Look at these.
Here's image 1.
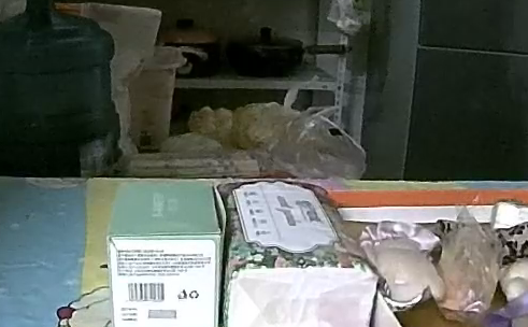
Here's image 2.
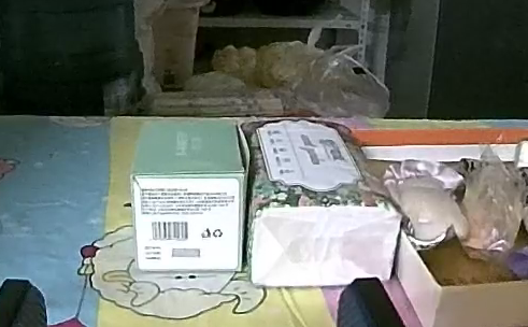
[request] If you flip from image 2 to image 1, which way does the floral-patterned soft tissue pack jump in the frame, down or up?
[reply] down
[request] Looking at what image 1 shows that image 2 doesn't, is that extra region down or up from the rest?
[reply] up
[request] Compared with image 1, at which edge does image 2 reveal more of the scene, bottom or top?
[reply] bottom
